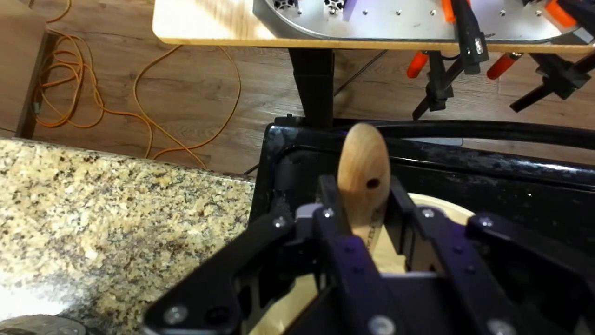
[request] how much deeper in the frame is the surface at <72, 62> than the surface at <420, 304>
[reply] 133.4 cm
[request] how much deeper in the frame is the surface at <129, 44> than the surface at <98, 275>
[reply] 97.3 cm
[request] Estimate how far the surface at <98, 275> lies from the surface at <420, 304> in the physical scene.
[reply] 46.8 cm
[request] Find the depth of the surface at <549, 131>.
[reply] 43.1 cm
[request] how far is the surface at <129, 44> from the surface at <94, 211> in real life
[reply] 119.6 cm
[request] If I drew a straight line from the surface at <72, 62> to the surface at <148, 173>, how long would it be?
[reply] 129.9 cm
